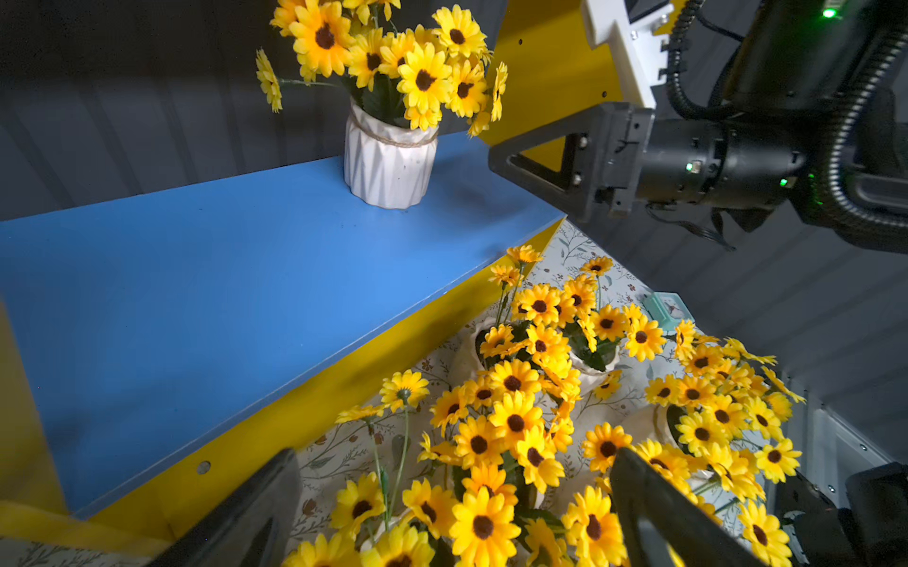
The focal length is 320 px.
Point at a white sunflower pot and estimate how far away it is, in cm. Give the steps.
Position in the image: (389, 154)
Edge pixels: (345, 147), (430, 170)
Span in pixels = sqrt((430 - 345)**2 + (170 - 147)**2) = 88 px
Physical span ~ 8.3 cm
Depth = focal length * physical span / span in pixels = 320 * 8.3 / 88 = 30.2 cm
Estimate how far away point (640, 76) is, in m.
0.209
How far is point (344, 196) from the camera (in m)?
0.323
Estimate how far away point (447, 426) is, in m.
0.254
